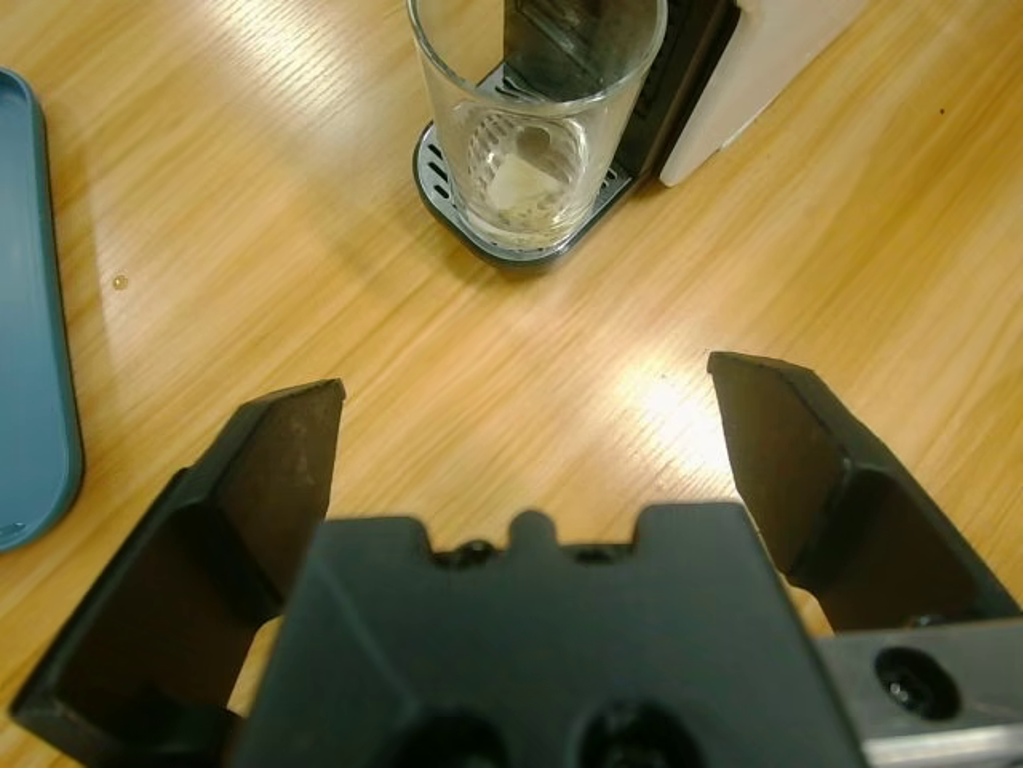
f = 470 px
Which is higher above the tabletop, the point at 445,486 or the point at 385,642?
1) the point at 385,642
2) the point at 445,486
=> 1
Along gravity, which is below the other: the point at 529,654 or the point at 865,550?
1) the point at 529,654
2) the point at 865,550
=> 2
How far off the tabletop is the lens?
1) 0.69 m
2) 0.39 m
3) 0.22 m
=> 3
